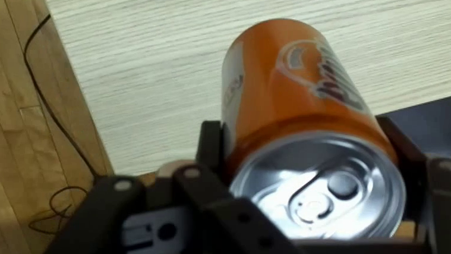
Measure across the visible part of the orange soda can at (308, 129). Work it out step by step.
Real span: about 4.9 cm
Edges: (223, 134), (378, 125)
Span in pixels = sqrt((378 - 223)^2 + (134 - 125)^2) = 155 px
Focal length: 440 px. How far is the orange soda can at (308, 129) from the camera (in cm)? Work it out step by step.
Distance from the camera = focal length * real span / span in pixels = 440 * 4.9 / 155 = 13.9 cm
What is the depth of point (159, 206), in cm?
11.7
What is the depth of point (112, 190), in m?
0.11
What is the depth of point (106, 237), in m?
0.10
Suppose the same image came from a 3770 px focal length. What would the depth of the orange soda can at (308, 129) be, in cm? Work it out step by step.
Distance from the camera = focal length * real span / span in pixels = 3770 * 4.9 / 155 = 119.2 cm
